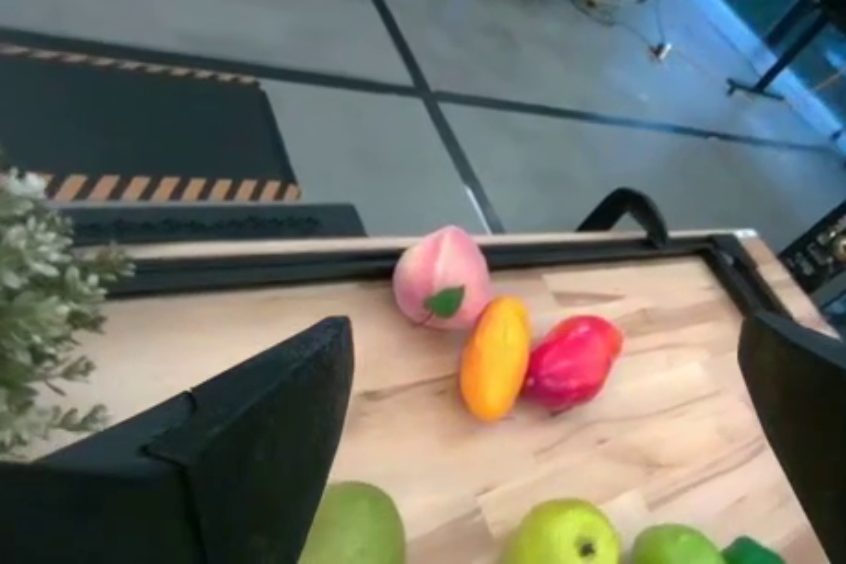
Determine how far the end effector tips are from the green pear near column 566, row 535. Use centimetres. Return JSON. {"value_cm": 30.8}
